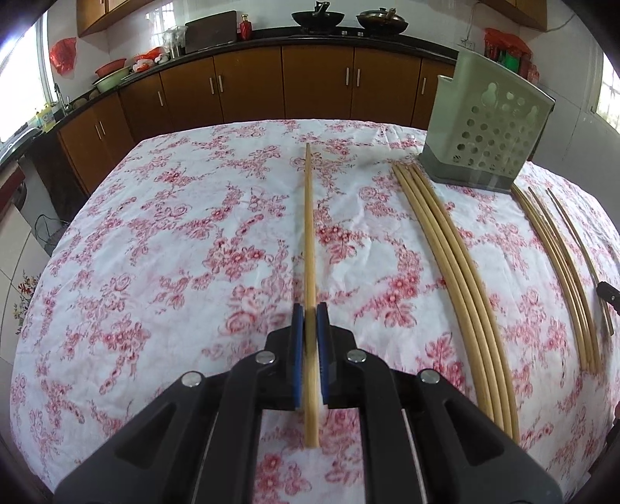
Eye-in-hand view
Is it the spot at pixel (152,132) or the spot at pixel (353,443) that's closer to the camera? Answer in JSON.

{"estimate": "spot at pixel (353,443)"}

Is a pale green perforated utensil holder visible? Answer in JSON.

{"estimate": true}

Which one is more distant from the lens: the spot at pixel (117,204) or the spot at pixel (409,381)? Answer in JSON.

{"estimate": "spot at pixel (117,204)"}

